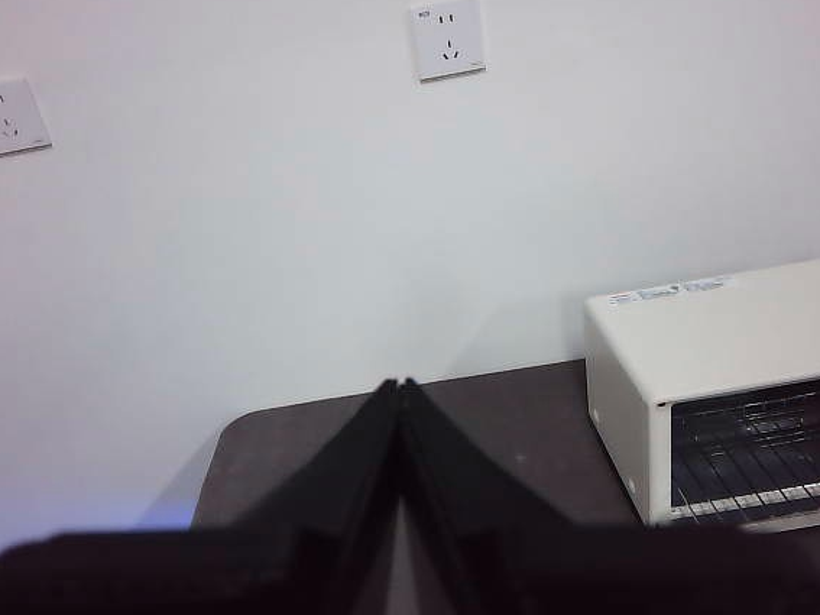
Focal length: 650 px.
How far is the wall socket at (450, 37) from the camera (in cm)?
82.0
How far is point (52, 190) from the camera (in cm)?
88.5
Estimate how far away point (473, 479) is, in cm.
8.9
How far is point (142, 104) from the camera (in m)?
0.846
